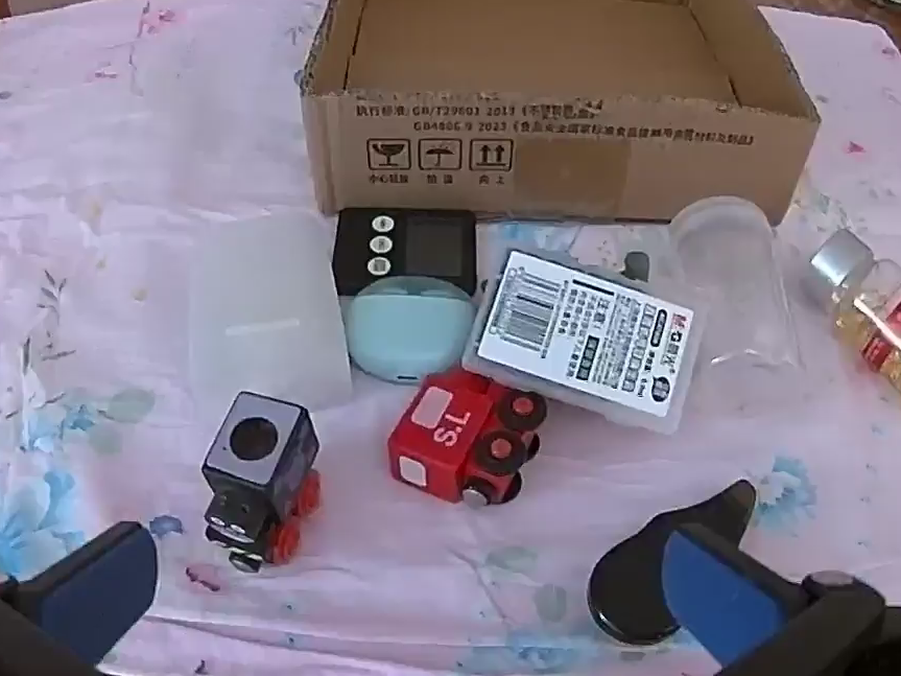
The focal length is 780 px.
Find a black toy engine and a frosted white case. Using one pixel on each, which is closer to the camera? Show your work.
Black toy engine: at (260, 481), depth ≈ 25.3 cm
Frosted white case: at (265, 313), depth ≈ 30.7 cm
Depths: 25.3 < 30.7
Closer to the camera: black toy engine
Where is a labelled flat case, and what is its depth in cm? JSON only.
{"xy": [589, 334], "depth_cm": 29.5}
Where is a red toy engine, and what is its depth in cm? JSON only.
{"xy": [469, 439], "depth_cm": 28.7}
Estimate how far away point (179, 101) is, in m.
0.458
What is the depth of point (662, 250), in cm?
38.3
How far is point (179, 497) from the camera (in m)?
0.301
